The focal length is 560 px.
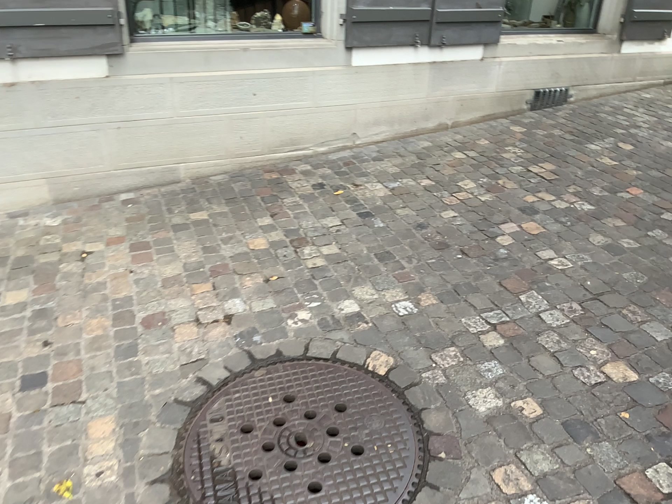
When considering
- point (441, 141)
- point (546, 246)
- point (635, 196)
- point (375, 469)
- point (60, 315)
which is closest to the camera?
point (375, 469)

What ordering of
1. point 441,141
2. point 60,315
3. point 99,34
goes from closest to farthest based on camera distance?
1. point 60,315
2. point 99,34
3. point 441,141

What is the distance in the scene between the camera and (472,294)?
234 centimetres

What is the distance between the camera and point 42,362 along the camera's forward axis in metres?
1.98

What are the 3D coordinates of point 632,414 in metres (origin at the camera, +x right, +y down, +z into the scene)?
(0.96, 0.51, 1.77)

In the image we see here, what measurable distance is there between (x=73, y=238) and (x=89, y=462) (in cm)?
146

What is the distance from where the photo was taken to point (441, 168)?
3523 millimetres

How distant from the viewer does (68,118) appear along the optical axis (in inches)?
118

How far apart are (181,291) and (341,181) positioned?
1350mm

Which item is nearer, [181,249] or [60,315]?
[60,315]

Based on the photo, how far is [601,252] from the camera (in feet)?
8.64

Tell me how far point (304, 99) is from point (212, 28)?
27.1 inches

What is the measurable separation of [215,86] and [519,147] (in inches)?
80.8

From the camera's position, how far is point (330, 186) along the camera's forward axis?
331cm

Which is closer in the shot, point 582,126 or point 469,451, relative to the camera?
point 469,451

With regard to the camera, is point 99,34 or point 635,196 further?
point 635,196

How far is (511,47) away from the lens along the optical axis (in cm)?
412

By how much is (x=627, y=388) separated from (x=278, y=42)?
268cm

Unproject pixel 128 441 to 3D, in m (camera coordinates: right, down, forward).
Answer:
(-0.61, 0.57, 1.68)

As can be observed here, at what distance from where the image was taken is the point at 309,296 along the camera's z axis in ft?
7.71

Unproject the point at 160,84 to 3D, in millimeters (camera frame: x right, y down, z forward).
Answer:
(-957, -946, 3146)

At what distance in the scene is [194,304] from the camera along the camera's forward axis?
2.30 meters

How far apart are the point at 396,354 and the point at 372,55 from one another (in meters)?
2.27
